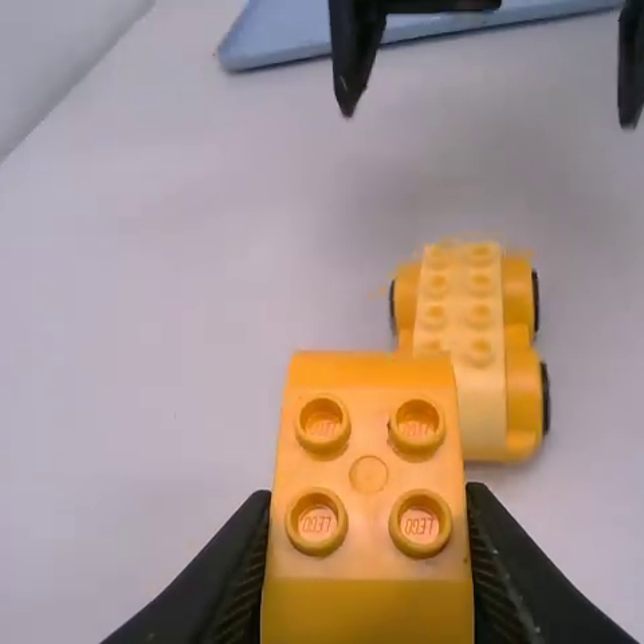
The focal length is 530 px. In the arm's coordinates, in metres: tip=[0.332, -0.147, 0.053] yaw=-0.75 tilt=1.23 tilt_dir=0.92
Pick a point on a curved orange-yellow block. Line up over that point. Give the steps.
Curved orange-yellow block: pixel (369, 471)
Where the gripper would land: (368, 517)
Offset right in the image ~ 0.004 m
Offset up in the image ~ 0.002 m
Image right, in the arm's axes = (cos(yaw), sin(yaw)) = (cos(-0.75), sin(-0.75)) = (0.732, -0.682)
Image up, in the arm's axes = (-sin(yaw), cos(yaw)) = (0.682, 0.732)
Move = offset right * image right + offset up * image up = 0.004 * (0.732, -0.682) + 0.002 * (0.682, 0.732) = (0.004, -0.001) m
Target = tip + move = (0.332, -0.147) + (0.004, -0.001) = (0.336, -0.148) m
Length of the move = sqrt(0.004**2 + (-0.001)**2) = 0.004 m
Lined up before moving (within 0.02 m)? 0.004 < 0.02, so yes
